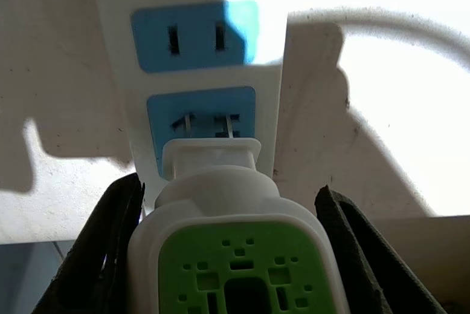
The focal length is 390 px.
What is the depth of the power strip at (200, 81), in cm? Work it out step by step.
True span ≈ 5.0 cm
Edge pixels: (123, 100), (282, 62)
Span in pixels = √((282 − 123)² + (100 − 62)²) = 163 px
Depth = focal length × true span / span in pixels = 390 × 5.0 / 163 = 12.0 cm
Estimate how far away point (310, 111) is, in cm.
16.1
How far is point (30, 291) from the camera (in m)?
1.085
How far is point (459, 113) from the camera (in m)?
0.163
